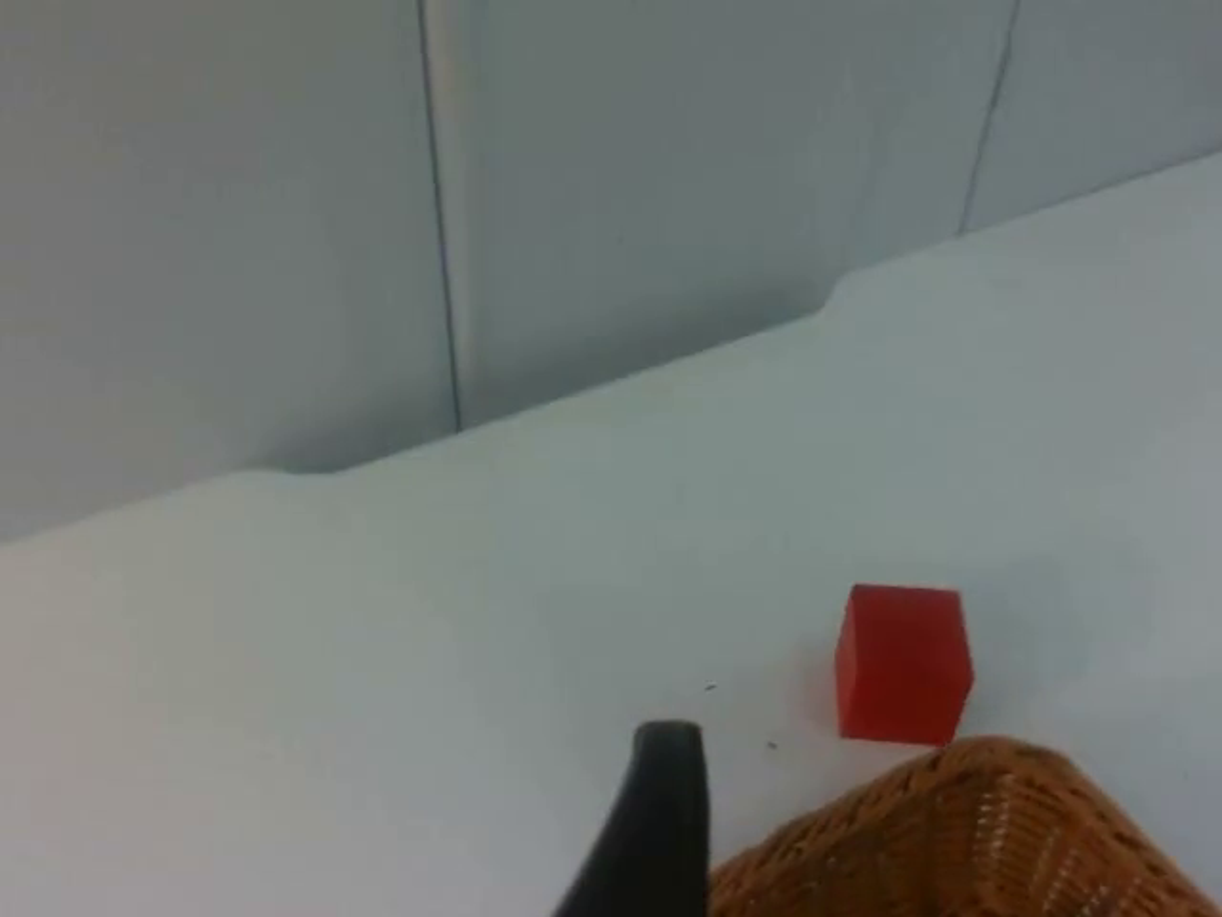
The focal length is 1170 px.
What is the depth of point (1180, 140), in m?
0.953
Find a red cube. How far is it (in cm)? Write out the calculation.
Location: (904, 661)
Edge pixels: (898, 742), (909, 587)
Span in the image = sqrt((909 - 898)^2 + (742 - 587)^2) = 155 px
Physical span ≈ 6.8 cm
Depth = focal length * physical span / span in the image = 1170 * 6.8 / 155 = 51.3 cm
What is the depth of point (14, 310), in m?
0.534
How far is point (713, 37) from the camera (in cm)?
64.6
